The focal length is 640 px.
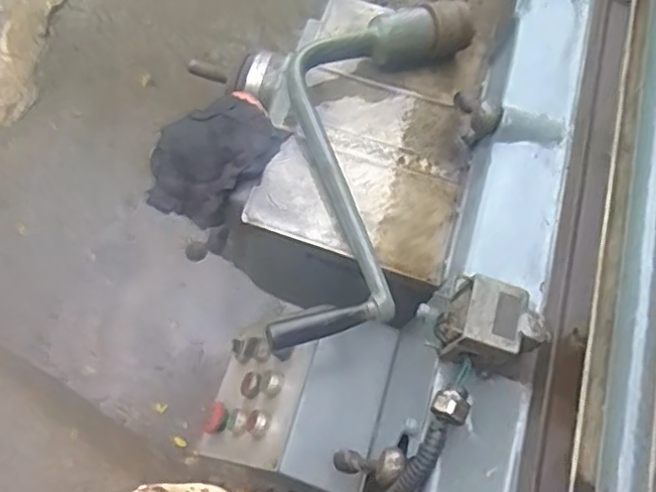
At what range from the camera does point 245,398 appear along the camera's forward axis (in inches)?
29.64

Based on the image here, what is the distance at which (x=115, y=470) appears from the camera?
4.223ft

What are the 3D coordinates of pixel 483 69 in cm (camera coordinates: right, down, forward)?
(16.7, -19.6, 73.4)

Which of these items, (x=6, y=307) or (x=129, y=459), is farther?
(x=6, y=307)

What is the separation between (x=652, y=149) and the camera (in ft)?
1.635

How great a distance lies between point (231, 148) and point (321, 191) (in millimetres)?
99

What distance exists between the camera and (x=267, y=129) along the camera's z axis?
65.3 centimetres

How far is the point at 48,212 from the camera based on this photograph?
1713mm

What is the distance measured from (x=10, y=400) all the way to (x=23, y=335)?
0.170m

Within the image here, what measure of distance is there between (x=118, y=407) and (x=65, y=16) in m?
1.177

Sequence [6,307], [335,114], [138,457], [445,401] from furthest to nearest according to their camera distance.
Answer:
[6,307] > [138,457] > [335,114] > [445,401]

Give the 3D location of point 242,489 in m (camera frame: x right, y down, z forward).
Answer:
(-0.194, 0.534, 1.407)

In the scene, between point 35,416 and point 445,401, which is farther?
point 35,416

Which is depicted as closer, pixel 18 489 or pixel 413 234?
pixel 413 234

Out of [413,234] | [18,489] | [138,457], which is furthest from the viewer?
[138,457]

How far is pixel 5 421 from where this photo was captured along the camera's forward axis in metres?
1.353

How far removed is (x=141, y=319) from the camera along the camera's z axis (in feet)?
5.105

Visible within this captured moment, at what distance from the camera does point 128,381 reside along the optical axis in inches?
58.19

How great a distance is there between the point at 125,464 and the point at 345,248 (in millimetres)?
938

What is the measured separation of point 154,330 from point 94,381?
185 millimetres

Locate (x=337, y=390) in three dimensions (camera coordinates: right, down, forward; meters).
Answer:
(0.007, 0.153, 0.694)

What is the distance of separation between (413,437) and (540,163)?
26.3cm

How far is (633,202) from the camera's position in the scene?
47.5cm
